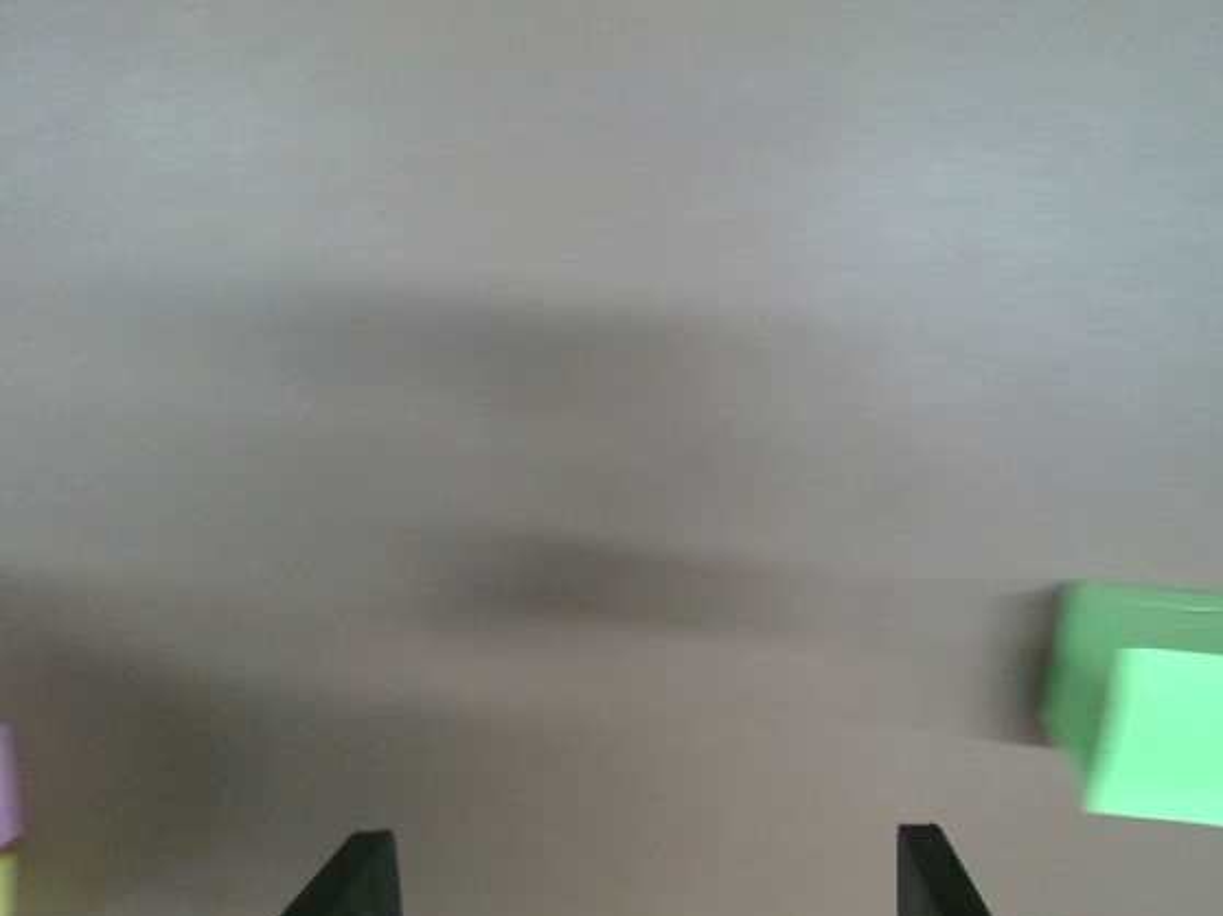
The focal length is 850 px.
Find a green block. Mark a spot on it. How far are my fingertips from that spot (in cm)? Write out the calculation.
Where the fingertips would meet: pixel (650, 838), depth ≈ 16.4 cm
Green block: pixel (1186, 706), depth ≈ 26.4 cm
Ahead = object depth − fingertip depth = 26.4 − 16.4 = 10.0 cm
Right of the fingertips ≈ 16.1 cm
Down from the fingertips ≈ -0.4 cm
Distance = √(ahead² + right² + down²) = √(10.0² + 16.1² + (-0.4)²) = 19.0 cm
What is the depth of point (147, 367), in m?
0.325
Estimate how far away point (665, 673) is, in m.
0.341
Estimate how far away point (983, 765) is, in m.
0.339
